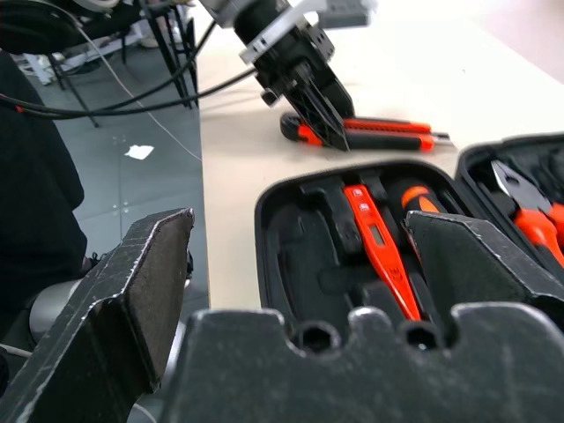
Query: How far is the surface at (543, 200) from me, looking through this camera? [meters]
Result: Its depth is about 0.226 m.
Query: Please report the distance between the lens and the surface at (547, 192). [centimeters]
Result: 23.5 cm or so.
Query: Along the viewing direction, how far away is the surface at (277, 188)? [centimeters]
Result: I'd say 24.1 cm.
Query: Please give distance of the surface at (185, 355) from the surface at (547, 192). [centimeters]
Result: My estimate is 27.3 cm.
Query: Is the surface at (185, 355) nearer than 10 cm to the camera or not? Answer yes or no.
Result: yes
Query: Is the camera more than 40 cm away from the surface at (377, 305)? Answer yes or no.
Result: no
